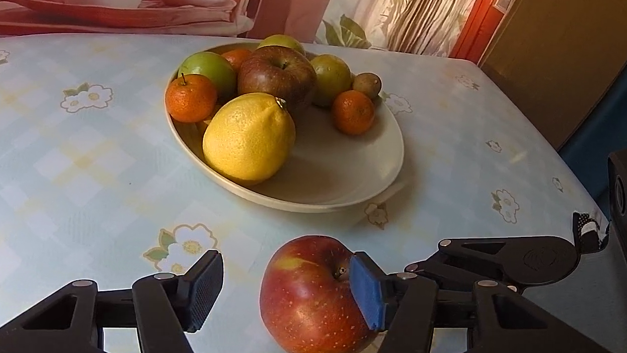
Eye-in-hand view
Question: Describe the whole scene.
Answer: A pale bowl of mixed fruit sits on a table covered with a light blue and yellow floral cloth. In front of the bowl, a red apple lies between the jaws of a black gripper. Red, pink and white fabrics are visible behind the table.

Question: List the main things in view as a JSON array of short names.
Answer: ["red apple", "bowl", "lemon", "dark red apple", "green apple", "small orange citrus fruits", "yellow-green fruit", "small brown fruit", "floral tablecloth", "curtain", "gripper"]

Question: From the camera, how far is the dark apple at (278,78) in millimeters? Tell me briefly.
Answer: Somewhere near 256 millimeters.

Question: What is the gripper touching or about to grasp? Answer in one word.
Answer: Apple

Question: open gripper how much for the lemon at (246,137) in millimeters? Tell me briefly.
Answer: roughly 52 millimeters

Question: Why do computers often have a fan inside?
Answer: The fan moves air over the parts to keep them from overheating.

